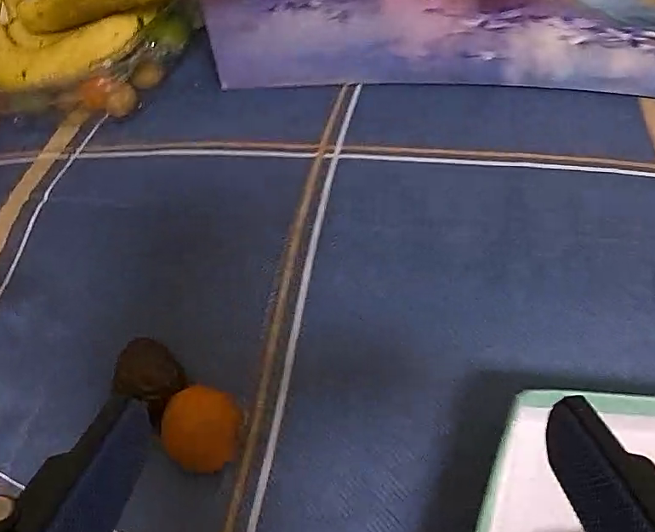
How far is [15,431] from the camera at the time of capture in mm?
234

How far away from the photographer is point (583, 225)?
0.239 metres

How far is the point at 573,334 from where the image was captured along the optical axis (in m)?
0.210

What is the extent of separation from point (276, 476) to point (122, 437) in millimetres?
126

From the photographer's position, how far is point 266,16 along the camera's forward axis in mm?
314

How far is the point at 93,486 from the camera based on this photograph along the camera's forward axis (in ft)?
0.261

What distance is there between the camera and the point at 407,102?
31.6 cm

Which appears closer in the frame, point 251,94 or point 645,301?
point 645,301

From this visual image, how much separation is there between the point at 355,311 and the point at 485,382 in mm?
67

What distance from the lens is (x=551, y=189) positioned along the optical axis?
0.838 ft

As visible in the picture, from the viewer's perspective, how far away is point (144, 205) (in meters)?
0.304

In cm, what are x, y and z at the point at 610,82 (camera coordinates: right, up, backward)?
(18.2, 11.8, -28.6)

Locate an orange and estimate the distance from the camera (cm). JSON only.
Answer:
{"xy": [201, 427], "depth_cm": 19.4}

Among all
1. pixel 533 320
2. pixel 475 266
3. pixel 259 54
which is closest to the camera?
pixel 533 320

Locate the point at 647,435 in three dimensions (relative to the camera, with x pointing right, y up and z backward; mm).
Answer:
(131, -70, -177)

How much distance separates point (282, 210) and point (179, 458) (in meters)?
0.141

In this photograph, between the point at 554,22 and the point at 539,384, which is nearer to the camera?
the point at 539,384

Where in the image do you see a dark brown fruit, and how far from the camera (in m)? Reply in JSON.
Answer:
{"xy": [150, 372], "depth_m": 0.214}

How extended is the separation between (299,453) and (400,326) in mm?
71
